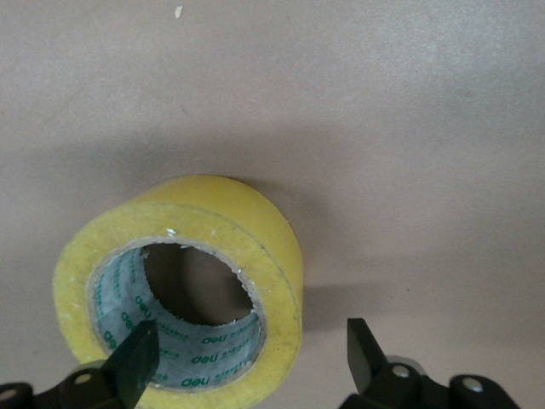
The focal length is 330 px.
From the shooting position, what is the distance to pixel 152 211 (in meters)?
0.119

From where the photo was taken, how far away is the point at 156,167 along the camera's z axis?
0.161 metres

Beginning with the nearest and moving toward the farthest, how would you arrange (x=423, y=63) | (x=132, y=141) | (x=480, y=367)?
(x=423, y=63)
(x=132, y=141)
(x=480, y=367)

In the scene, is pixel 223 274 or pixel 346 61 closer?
pixel 346 61

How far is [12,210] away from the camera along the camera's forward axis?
0.575 ft

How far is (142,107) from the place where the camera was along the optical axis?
15.3 cm

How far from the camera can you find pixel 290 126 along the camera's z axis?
149 mm

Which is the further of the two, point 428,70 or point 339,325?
point 339,325

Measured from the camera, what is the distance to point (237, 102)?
0.148 metres

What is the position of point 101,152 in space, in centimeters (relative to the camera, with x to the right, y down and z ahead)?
(-8.5, -2.6, 16.1)

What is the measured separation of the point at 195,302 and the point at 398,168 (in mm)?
128

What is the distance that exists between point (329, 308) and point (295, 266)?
1.77 inches

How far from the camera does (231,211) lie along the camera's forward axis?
12.6 centimetres

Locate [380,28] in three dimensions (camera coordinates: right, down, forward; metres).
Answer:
(0.044, -0.073, 0.135)

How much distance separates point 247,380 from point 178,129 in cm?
11.7

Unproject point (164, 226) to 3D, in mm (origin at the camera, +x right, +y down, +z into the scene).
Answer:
(-40, 7, 121)

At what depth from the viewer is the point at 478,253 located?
15.9cm

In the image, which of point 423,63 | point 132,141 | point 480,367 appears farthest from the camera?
point 480,367

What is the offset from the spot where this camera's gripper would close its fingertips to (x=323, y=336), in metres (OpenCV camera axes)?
(0.038, 0.013, 0.019)

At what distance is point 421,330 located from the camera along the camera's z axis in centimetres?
17.5

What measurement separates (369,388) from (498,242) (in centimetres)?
10.7

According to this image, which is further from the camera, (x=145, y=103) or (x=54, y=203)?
(x=54, y=203)

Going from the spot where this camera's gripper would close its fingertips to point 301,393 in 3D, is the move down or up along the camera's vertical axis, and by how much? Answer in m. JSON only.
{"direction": "down", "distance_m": 0.053}

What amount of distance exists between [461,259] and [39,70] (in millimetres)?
220

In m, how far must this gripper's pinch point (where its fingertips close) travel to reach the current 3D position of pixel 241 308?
0.020

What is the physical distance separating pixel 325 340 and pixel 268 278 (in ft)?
0.269

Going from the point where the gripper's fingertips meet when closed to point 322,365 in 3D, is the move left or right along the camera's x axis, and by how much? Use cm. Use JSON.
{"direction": "right", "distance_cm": 3.8}
